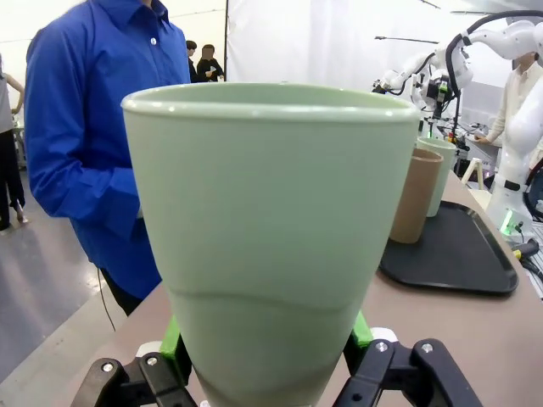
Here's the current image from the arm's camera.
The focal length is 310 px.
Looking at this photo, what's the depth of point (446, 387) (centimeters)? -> 6.6 centimetres
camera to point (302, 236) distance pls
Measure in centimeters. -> 6.1 centimetres
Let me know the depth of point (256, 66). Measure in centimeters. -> 271.0 centimetres
